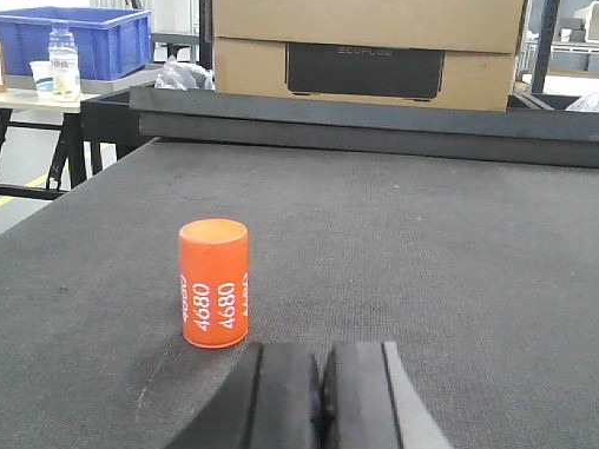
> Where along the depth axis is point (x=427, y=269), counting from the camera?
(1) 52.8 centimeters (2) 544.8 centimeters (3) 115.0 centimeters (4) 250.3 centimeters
(1)
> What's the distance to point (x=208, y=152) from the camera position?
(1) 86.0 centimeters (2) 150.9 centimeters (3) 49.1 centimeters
(1)
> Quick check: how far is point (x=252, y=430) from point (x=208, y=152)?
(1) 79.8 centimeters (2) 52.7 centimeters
(1)
